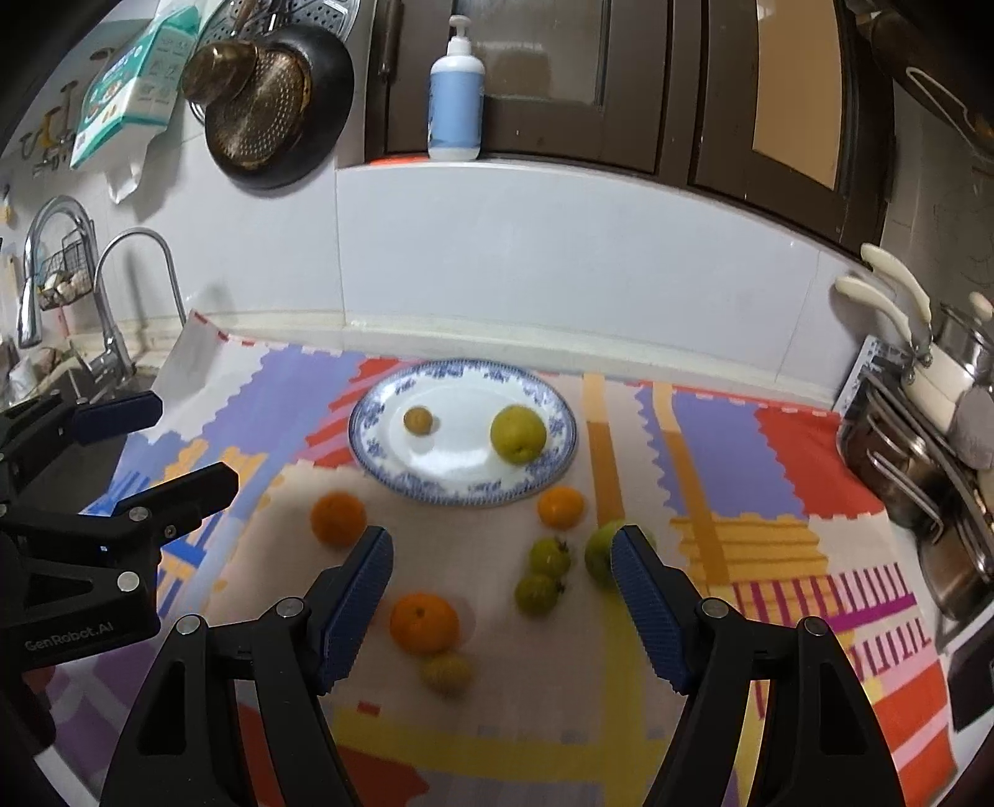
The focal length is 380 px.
- camera range to the small yellowish fruit located at <446, 674>: 17.7cm
- width of the small orange located at <561, 506> in scene: 3.7cm
- lens-to-blue-and-white patterned plate located at <367, 447> distance: 32.9cm
- 3D distance between the green apple located at <600, 553> and the small orange located at <561, 506>: 5.1cm
- the yellow-green apple located at <517, 433> width, estimated: 4.9cm
- estimated 3D distance, the multicoloured mat located at <734, 447> to the blue-and-white patterned plate located at <367, 447>: 39.0cm
- estimated depth of the soap dispenser bottle located at <457, 100>: 28.9cm
